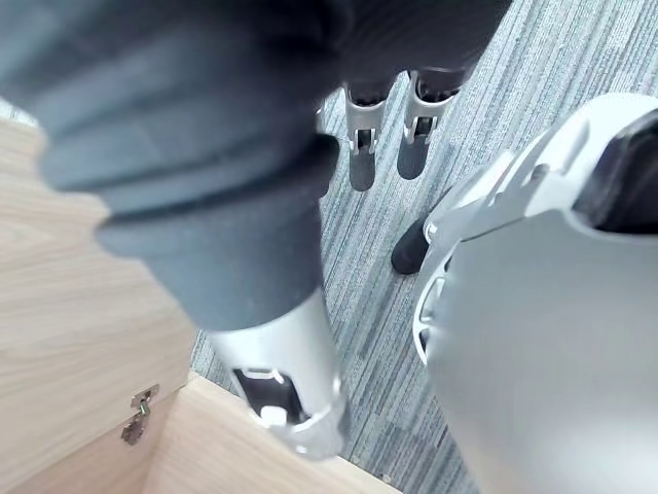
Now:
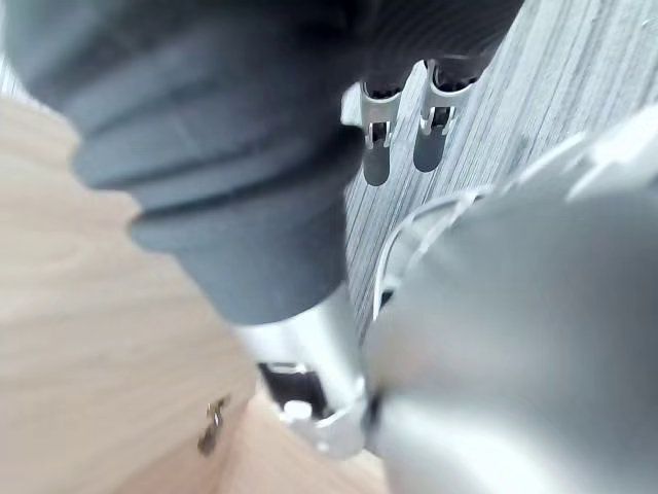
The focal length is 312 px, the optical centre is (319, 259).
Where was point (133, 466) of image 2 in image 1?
[46, 460]
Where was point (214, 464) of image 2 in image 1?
[141, 452]
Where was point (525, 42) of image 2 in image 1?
hidden
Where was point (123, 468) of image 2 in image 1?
[35, 462]
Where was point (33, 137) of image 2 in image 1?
out of view
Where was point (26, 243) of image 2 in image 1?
out of view
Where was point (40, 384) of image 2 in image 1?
out of view
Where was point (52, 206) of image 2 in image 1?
out of view
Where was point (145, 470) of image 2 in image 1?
[60, 463]
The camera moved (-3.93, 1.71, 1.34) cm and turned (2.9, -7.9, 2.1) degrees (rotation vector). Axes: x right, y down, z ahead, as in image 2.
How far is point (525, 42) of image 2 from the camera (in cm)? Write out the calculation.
Match in image 1: hidden, so can't triangulate
Estimated depth ≈ 53.4 cm
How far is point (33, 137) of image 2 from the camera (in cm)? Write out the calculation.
Match in image 1: out of view, so can't triangulate
Estimated depth ≈ 27.2 cm
